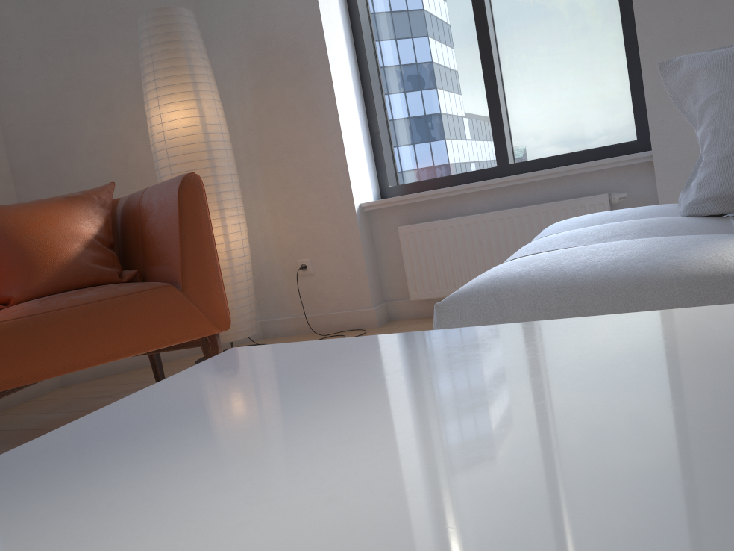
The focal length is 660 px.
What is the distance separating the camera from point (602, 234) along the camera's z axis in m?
1.45

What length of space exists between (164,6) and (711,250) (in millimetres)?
2962

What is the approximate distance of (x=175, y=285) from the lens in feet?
7.10

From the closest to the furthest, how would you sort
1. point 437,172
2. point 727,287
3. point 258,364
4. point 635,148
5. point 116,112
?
point 258,364, point 727,287, point 635,148, point 116,112, point 437,172

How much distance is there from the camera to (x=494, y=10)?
10.4 feet

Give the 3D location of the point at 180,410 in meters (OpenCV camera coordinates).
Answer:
(-0.16, 0.11, 0.56)

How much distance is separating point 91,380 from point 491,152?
224 cm

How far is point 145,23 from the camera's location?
9.14 feet

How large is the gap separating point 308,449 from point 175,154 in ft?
8.44

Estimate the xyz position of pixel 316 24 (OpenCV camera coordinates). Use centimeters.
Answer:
(-23, -116, 306)

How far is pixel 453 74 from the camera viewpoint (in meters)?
3.31

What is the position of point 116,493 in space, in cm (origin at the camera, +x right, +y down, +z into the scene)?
(-15, 13, 39)

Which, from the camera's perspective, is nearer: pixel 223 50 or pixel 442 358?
pixel 442 358

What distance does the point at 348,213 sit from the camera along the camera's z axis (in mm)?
3151

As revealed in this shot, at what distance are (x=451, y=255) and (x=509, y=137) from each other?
685mm

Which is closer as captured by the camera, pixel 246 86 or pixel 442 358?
pixel 442 358

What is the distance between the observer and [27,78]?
119 inches

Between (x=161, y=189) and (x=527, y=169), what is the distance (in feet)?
5.60

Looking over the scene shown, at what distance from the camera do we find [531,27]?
10.3ft

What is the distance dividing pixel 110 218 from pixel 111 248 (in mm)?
113

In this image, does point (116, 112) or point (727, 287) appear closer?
point (727, 287)

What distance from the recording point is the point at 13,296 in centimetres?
208

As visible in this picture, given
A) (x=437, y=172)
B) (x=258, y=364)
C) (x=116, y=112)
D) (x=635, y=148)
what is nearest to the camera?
(x=258, y=364)
